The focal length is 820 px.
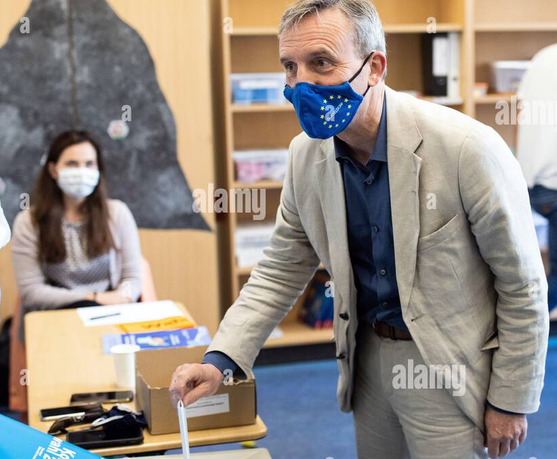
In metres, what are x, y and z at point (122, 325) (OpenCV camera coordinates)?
(-0.43, 0.26, 2.21)

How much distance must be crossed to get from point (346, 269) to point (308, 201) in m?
0.15

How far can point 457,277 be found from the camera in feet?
4.64

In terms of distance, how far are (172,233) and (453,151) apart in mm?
2519

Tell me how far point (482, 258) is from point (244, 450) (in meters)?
0.54

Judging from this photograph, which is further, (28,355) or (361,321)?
(28,355)

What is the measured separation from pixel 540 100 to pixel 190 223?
1.69 m

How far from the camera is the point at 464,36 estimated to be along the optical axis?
13.4 ft

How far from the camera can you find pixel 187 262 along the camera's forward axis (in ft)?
12.4

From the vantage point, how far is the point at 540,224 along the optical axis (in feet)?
14.6

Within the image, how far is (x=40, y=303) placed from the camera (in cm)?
281

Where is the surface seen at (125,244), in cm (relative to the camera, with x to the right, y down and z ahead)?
(-56, 5, 297)

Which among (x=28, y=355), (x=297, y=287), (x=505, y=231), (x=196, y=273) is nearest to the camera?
(x=505, y=231)

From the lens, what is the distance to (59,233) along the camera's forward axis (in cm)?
288

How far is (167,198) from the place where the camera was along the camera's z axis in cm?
373

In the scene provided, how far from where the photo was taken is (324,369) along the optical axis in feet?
13.2

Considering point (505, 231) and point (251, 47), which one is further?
point (251, 47)

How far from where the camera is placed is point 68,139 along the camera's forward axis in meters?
2.88

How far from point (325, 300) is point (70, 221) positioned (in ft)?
5.27

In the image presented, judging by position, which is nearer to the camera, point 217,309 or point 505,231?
point 505,231

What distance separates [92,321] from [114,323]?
0.09 m

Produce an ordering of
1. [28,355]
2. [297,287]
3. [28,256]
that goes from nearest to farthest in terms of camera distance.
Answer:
[297,287]
[28,355]
[28,256]

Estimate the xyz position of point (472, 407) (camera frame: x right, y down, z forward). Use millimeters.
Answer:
(341, 314, 1461)
